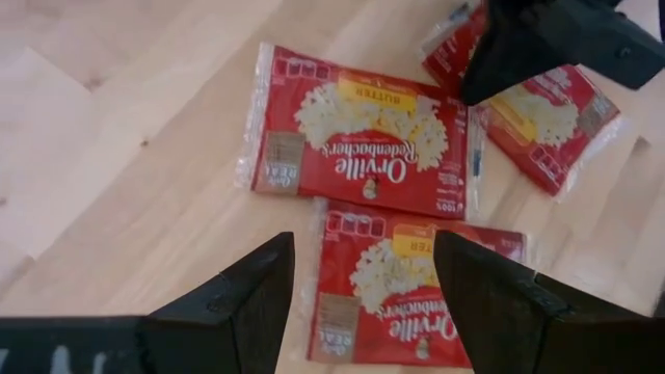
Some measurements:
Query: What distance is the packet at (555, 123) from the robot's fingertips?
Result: 26.8 cm.
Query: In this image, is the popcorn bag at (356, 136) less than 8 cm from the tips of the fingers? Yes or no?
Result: No.
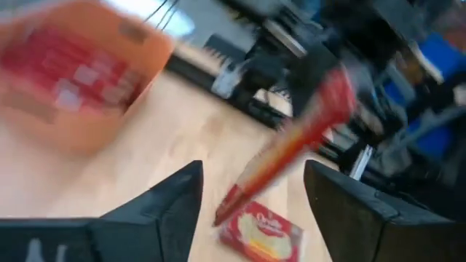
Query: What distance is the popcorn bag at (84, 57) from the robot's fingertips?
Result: 35.7 cm.
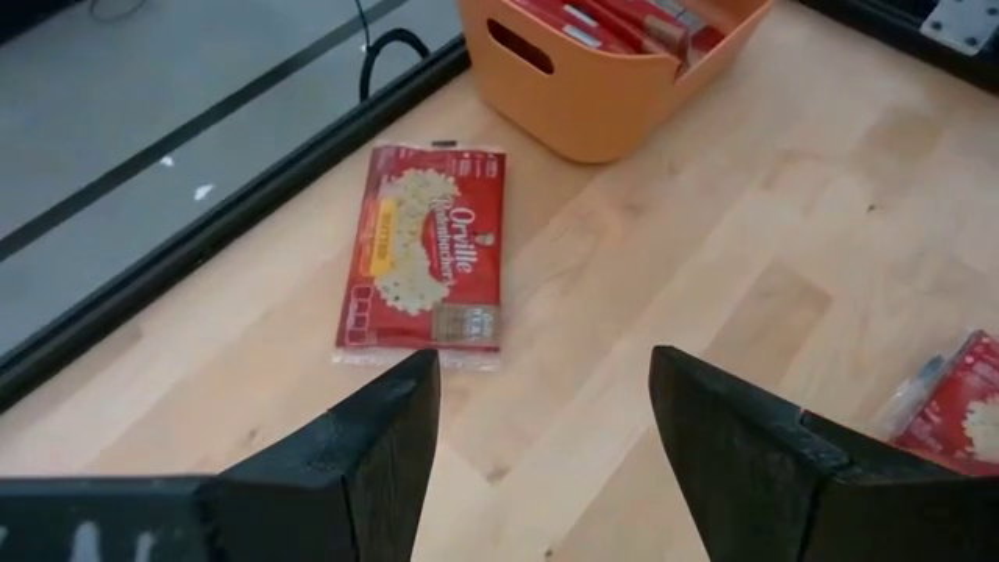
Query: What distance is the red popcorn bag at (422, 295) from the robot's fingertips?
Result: 23.1 cm.
